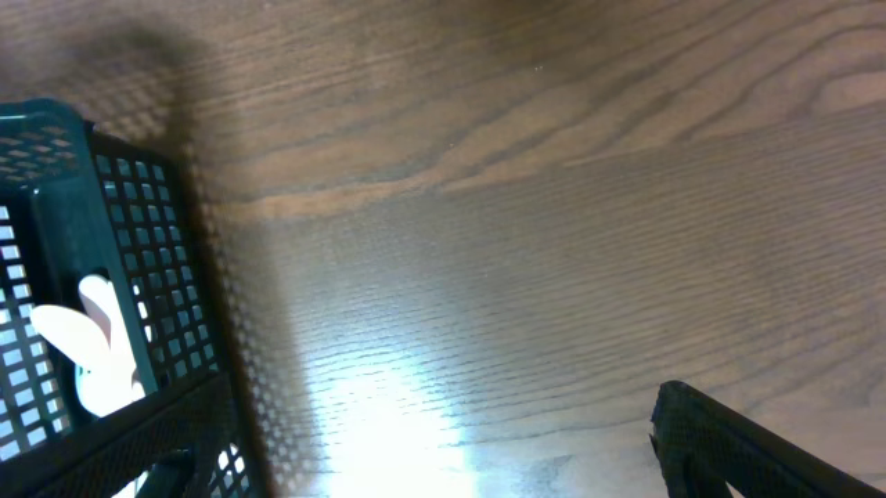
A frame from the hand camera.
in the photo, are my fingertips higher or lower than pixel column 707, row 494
higher
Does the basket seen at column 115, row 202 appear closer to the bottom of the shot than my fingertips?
no
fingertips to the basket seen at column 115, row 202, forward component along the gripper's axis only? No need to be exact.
0.13 m
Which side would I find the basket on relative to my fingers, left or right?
left
